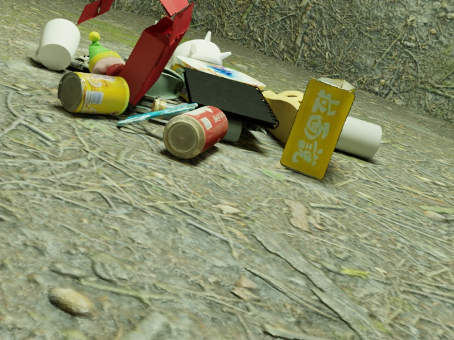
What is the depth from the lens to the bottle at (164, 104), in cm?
109.7
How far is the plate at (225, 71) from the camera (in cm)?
139.2
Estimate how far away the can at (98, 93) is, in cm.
100.0
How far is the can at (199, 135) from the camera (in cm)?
96.6
